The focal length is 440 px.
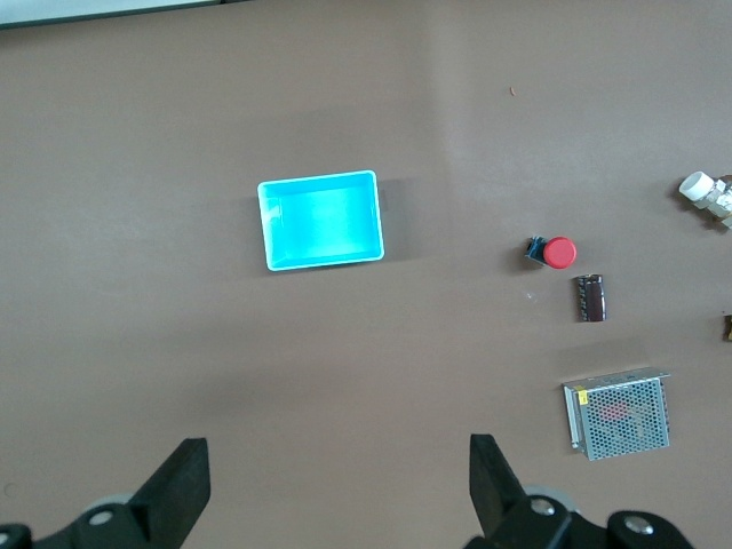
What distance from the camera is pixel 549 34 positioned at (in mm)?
574

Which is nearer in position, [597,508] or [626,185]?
[626,185]

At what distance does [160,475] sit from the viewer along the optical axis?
123 mm

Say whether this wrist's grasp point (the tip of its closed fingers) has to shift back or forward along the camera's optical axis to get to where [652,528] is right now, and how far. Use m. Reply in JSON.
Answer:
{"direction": "back", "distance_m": 0.071}

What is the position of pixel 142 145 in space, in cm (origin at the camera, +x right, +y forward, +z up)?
(-30.9, 59.9, 18.2)

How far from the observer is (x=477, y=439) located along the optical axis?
14.1cm

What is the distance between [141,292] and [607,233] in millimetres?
646

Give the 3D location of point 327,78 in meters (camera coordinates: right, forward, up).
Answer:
(-0.056, 0.586, 0.267)

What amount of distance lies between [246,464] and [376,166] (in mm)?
460

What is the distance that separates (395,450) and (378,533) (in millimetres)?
129

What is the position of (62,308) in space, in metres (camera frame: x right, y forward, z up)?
(-0.434, 0.621, -0.041)

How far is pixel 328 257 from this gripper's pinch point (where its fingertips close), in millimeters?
443

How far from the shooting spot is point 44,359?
628mm

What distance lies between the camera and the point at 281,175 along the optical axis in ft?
1.964

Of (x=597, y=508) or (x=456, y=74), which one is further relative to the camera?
(x=597, y=508)

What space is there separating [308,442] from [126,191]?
43.1cm

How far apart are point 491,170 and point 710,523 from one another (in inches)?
23.12

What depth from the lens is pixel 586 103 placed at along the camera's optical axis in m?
0.581

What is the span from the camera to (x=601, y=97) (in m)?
0.580

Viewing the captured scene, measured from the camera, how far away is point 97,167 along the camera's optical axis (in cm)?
60.3

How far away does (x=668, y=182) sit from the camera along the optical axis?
1.925ft

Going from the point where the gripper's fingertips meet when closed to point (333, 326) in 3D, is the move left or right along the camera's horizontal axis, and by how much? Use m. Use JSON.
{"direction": "left", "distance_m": 0.040}

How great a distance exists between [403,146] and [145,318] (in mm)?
428

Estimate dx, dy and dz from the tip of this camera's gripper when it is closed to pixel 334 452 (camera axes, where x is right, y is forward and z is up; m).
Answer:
(-0.040, 0.465, -0.184)
